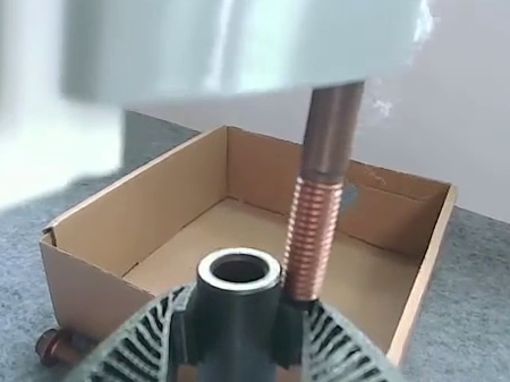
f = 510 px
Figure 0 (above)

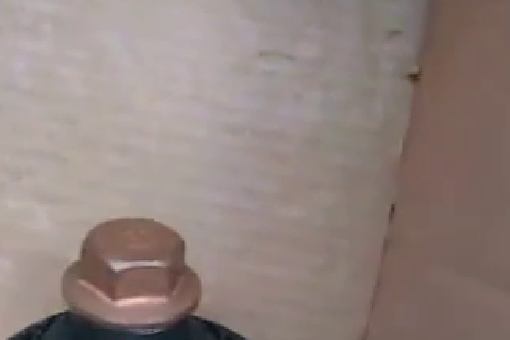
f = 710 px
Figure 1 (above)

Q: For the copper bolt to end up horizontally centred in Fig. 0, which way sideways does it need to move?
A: Right
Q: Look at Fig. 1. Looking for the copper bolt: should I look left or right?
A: Left
